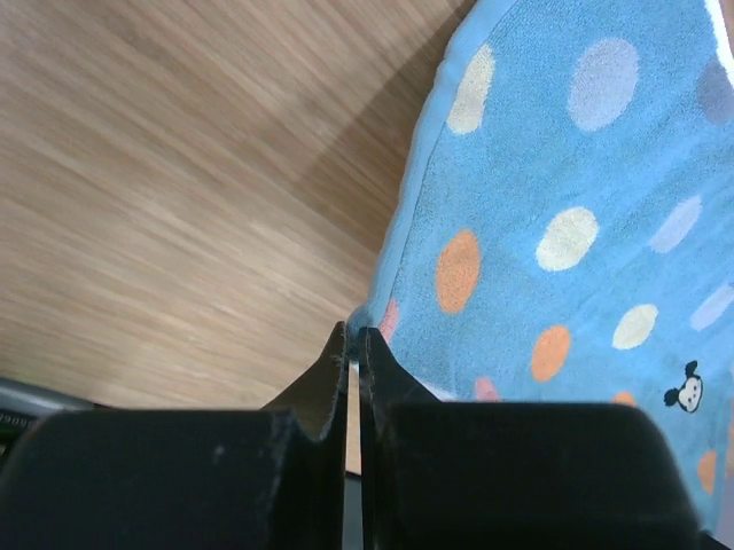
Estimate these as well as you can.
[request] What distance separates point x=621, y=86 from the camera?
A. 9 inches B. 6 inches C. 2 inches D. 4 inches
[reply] A
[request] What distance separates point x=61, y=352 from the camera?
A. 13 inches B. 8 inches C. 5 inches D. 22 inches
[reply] B
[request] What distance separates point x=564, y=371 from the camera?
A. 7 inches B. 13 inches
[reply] B
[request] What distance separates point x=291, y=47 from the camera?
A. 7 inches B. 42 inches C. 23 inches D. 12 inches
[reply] A
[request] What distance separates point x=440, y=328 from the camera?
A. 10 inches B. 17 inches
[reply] A
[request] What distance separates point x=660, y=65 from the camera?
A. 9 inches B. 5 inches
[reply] A
